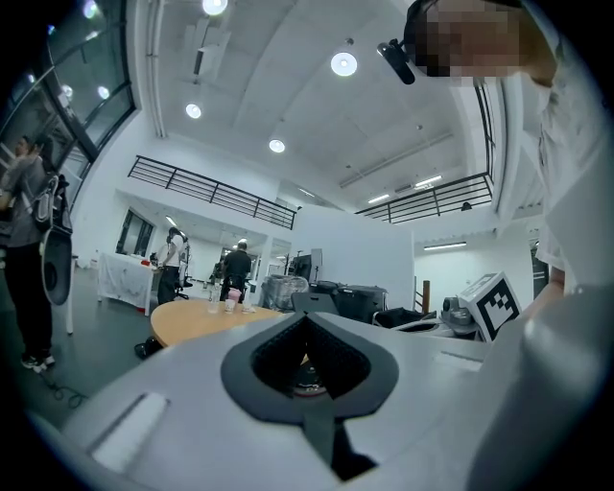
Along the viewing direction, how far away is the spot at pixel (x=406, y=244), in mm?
around 2142 millimetres

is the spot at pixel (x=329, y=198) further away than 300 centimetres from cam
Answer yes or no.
yes

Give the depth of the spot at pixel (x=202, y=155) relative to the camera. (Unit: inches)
around 156.1 inches

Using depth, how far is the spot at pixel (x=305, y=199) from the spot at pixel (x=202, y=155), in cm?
around 503.8 centimetres

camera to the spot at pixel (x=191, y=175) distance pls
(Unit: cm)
around 369.5 centimetres

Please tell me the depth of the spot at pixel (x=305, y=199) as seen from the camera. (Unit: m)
around 7.449 metres

